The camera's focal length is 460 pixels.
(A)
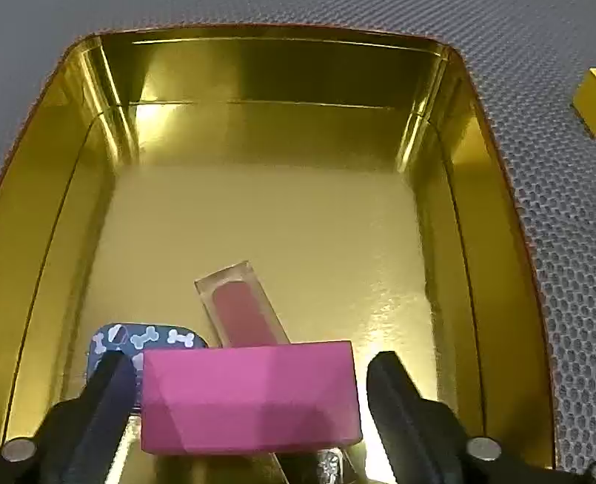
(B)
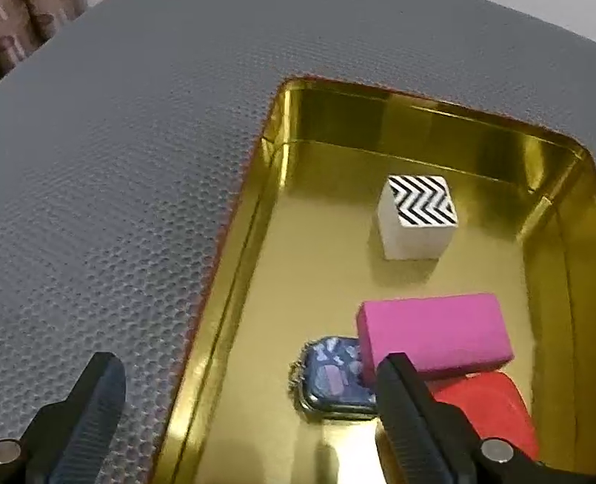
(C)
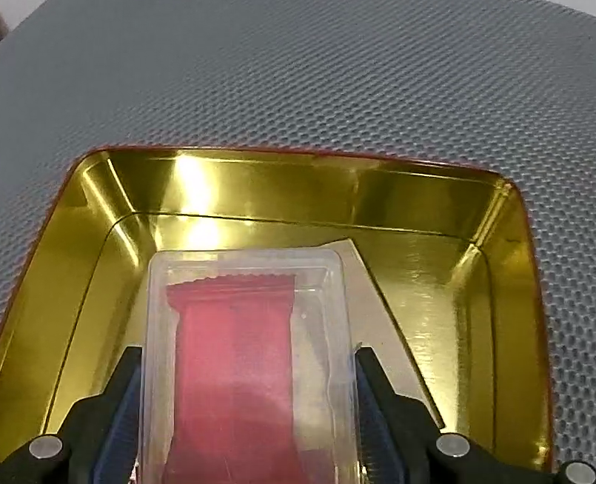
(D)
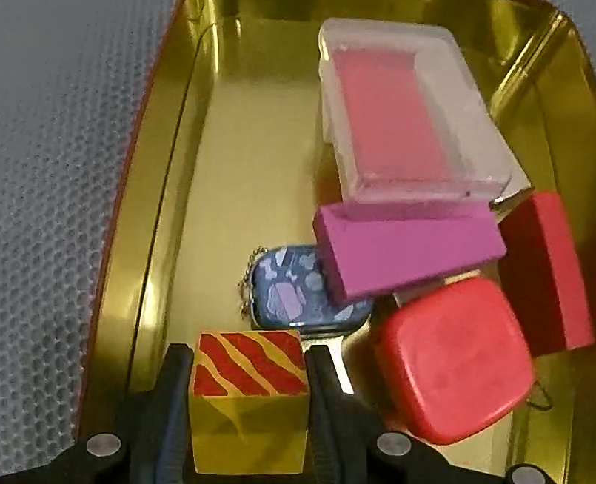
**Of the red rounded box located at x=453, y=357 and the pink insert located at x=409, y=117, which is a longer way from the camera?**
pink insert

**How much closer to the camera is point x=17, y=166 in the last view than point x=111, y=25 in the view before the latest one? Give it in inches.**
5.6

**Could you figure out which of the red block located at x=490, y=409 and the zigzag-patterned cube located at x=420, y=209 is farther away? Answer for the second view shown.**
zigzag-patterned cube

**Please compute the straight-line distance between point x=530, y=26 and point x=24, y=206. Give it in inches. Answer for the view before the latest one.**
14.9

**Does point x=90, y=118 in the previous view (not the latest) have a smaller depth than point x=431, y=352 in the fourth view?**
no

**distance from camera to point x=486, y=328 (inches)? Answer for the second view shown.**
6.5

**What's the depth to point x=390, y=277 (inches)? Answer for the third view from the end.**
8.7

